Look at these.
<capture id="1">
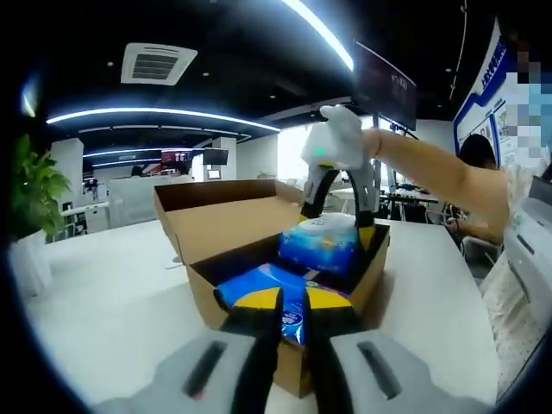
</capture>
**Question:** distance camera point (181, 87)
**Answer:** 2.20 meters.

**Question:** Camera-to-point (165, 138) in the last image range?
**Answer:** 4.47 meters.

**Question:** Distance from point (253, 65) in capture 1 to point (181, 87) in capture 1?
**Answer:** 1.32 meters.

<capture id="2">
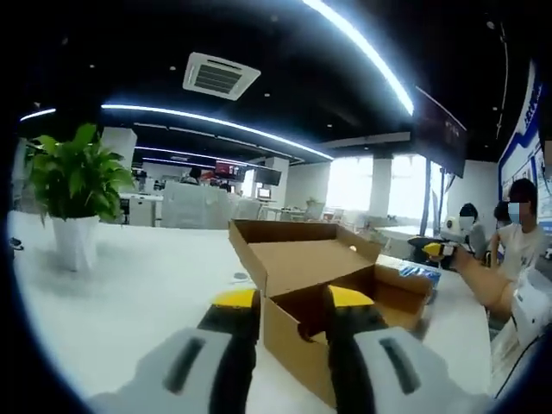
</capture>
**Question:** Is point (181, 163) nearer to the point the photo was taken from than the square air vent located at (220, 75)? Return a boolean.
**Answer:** False

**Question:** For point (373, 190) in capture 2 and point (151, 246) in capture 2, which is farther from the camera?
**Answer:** Point (373, 190) in capture 2.

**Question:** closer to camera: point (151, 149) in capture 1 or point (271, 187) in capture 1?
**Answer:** Point (271, 187) in capture 1.

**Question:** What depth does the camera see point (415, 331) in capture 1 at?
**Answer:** 0.15 meters.

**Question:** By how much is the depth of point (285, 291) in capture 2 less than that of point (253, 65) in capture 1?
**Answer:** 1.87 meters.

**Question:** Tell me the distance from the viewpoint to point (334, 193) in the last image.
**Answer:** 5.33 meters.

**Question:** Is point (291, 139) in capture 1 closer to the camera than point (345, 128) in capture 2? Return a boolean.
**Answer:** False

